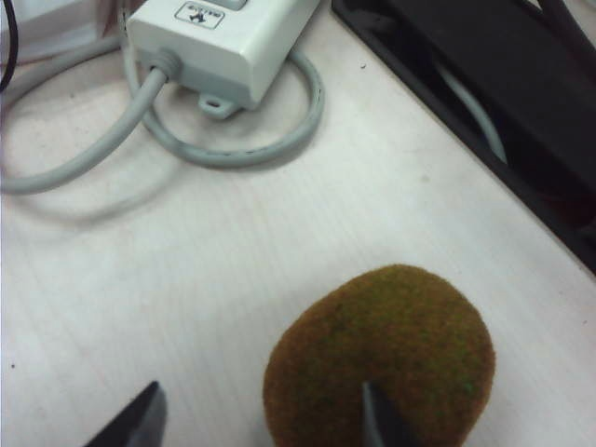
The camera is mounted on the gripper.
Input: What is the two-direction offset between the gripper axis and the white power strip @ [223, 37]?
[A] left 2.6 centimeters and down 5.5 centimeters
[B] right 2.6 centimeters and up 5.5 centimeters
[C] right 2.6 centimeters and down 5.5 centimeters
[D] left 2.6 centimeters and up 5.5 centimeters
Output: D
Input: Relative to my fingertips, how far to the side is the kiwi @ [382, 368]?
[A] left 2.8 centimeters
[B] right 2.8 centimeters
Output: B
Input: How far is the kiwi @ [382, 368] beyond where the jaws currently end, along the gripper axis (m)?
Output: 0.007 meters
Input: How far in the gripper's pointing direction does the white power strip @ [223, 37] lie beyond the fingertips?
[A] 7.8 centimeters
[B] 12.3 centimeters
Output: B
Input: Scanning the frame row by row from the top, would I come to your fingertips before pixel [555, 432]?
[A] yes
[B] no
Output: A
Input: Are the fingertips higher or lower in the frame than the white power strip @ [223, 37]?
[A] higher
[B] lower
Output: B
